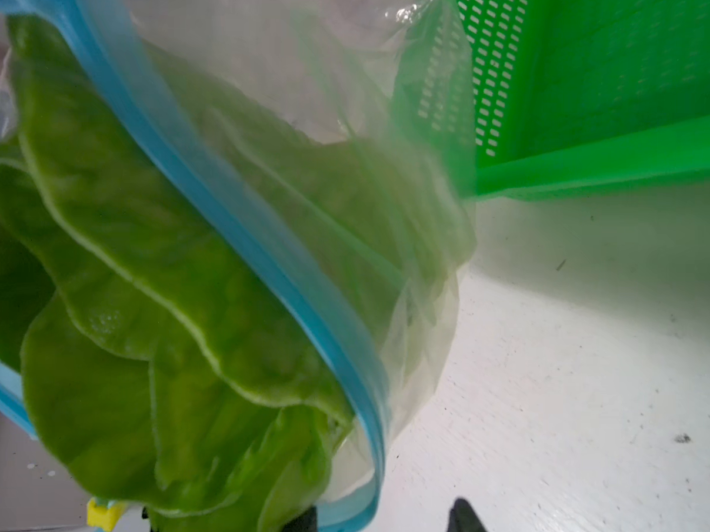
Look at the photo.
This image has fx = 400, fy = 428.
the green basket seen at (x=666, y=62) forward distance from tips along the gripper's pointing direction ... 20 cm
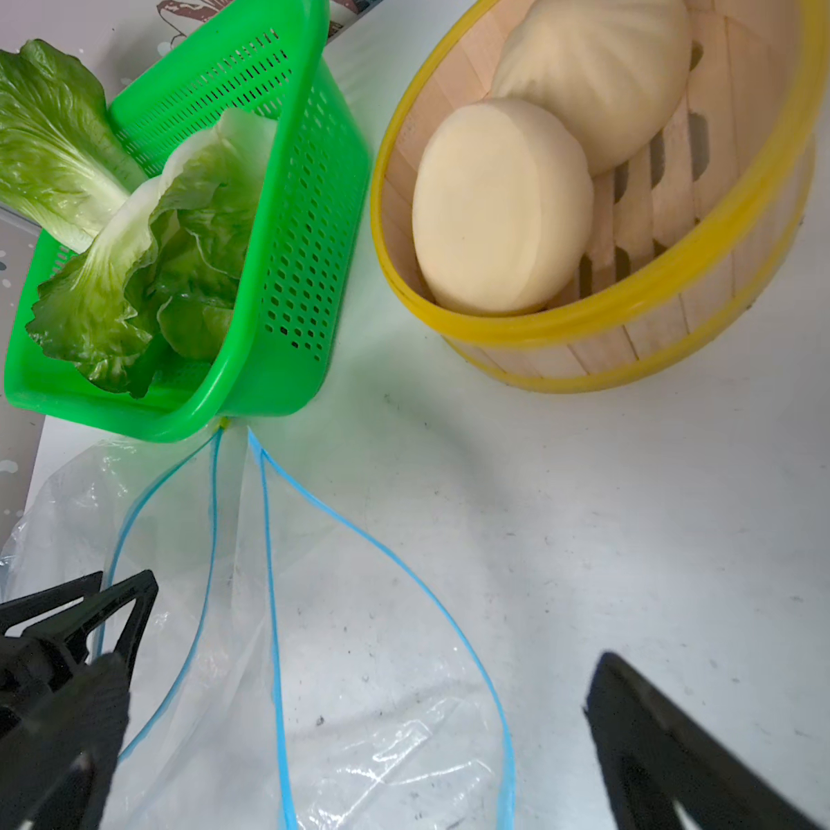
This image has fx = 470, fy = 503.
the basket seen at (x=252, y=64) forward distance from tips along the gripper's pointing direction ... 34 cm
